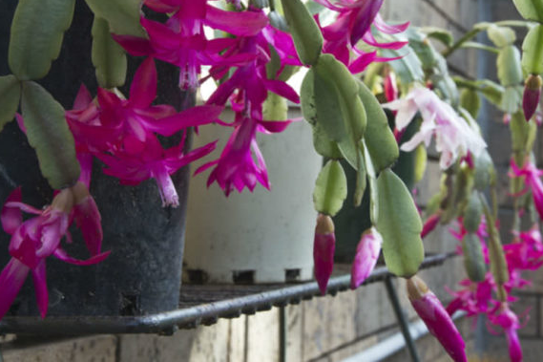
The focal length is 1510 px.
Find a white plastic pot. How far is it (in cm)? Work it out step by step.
Pixel: (256, 216)
Edge pixels: (212, 281), (309, 126)
Span in pixels = √((309 − 212)² + (281 − 126)²) = 183 px
True span ≈ 9.7 cm
Depth = focal length × true span ÷ span in pixels = 1510 × 9.7 ÷ 183 = 80.0 cm
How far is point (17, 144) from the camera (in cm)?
58.2
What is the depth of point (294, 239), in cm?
81.8
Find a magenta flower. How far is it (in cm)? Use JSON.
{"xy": [40, 247], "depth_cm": 52.0}
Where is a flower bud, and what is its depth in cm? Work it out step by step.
Pixel: (323, 250)
Edge pixels: (323, 214), (323, 294)
Span in pixels = 294 − 214 = 80 px
True span ≈ 3.1 cm
Depth = focal length × true span ÷ span in pixels = 1510 × 3.1 ÷ 80 = 58.5 cm
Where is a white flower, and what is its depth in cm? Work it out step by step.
Pixel: (436, 126)
Edge pixels: (395, 99), (477, 154)
Span in pixels = √((477 − 395)² + (154 − 99)²) = 99 px
True span ≈ 5.8 cm
Depth = focal length × true span ÷ span in pixels = 1510 × 5.8 ÷ 99 = 88.5 cm
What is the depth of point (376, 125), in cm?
59.3
